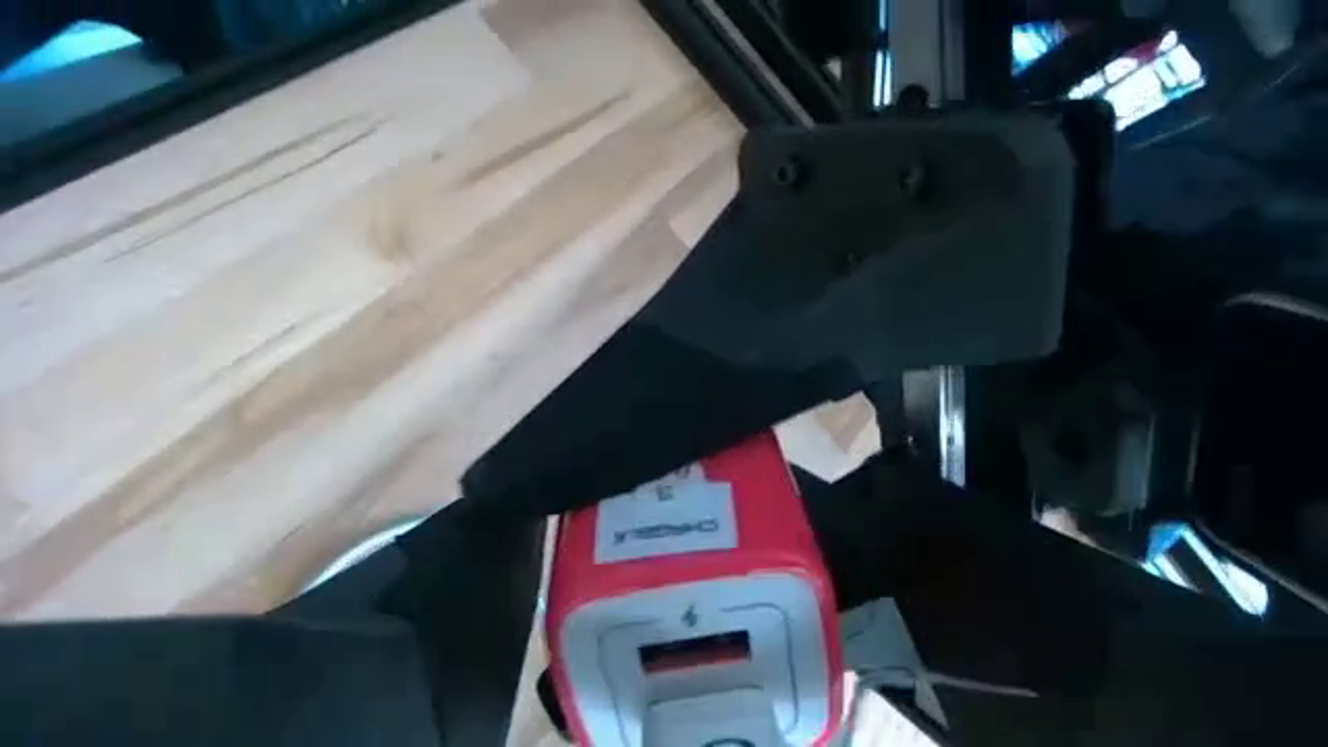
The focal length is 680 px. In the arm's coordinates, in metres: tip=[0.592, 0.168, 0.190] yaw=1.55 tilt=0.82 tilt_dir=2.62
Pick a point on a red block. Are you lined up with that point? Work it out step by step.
Red block: pixel (685, 592)
Where the gripper would land if lowered straight down: (473, 564)
Gap right in the image ~ -0.024 m, after correcting for the viewing angle (in raw pixels, the point is right of the landing spot)
Gap up in the image ~ -0.016 m
Image right, in the arm's axes = (cos(yaw), sin(yaw)) = (cos(1.55), sin(1.55)) = (0.021, 1.000)
Image up, in the arm's axes = (-sin(yaw), cos(yaw)) = (-1.000, 0.021)
Move = gap right * image right + gap up * image up = -0.024 * (0.021, 1.000) + (-0.016) * (-1.000, 0.021) = (0.015, -0.024) m
New position = tip + move = (0.592, 0.168) + (0.015, -0.024) = (0.607, 0.144) m
Distance to move = sqrt(0.015**2 + (-0.024)**2) = 0.028 m
Lined up (within 0.02 m)? 0.028 >= 0.02, so no
